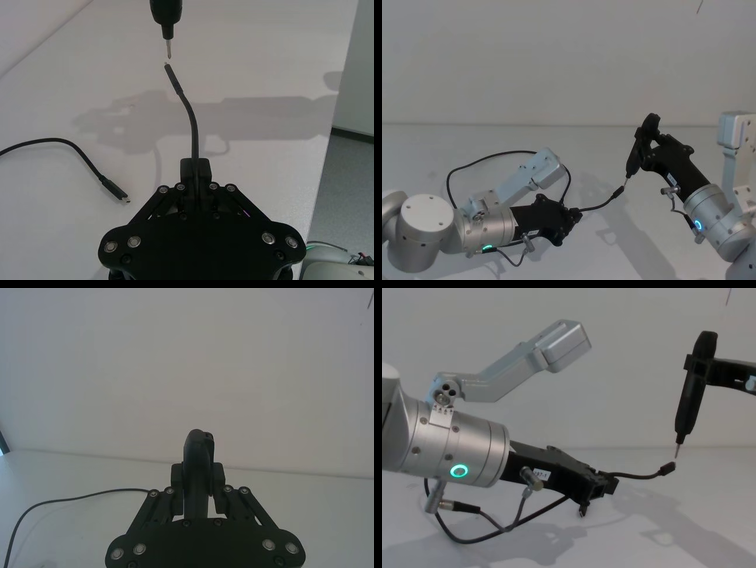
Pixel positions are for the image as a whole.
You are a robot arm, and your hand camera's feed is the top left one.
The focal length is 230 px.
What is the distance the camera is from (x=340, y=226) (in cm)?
100.9

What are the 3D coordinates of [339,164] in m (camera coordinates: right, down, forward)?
(0.805, 0.123, 1.201)

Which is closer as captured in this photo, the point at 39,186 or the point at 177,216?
the point at 177,216

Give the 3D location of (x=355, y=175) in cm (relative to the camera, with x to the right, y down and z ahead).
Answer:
(85.8, 17.8, 115.5)

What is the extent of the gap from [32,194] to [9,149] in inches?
3.29

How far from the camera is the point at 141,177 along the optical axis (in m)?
0.247

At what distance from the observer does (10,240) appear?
0.720 feet

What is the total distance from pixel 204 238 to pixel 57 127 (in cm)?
27.8

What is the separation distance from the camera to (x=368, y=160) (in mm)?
1205

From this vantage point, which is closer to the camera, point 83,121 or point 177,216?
point 177,216

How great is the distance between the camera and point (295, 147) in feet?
0.816

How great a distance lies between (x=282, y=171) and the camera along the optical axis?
235mm

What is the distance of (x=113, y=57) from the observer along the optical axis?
395 mm

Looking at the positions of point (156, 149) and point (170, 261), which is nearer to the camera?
point (170, 261)

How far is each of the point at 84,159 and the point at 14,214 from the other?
3.41 inches

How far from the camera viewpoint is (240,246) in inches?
3.80

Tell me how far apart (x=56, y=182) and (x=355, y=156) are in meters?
1.431
